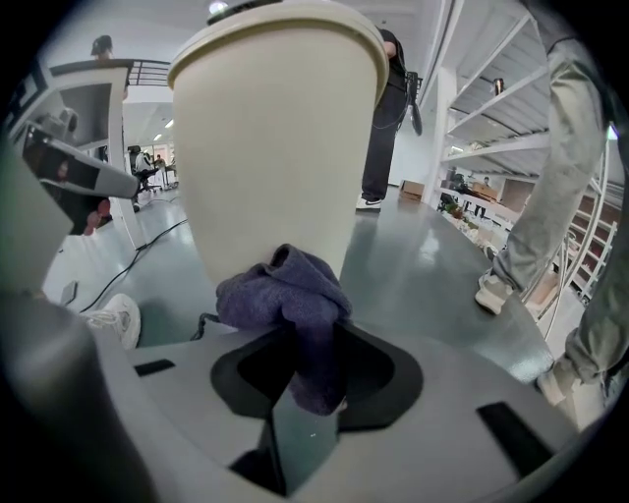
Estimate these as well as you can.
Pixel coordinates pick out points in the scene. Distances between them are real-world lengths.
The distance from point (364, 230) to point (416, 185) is 2.244 m.
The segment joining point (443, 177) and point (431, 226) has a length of 1.539 m.
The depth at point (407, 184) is 2.198 m.
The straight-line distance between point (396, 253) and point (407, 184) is 2.348 m.
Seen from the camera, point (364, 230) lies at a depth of 0.750 m.
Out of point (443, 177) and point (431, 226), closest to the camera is point (431, 226).
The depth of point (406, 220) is 0.996 m.
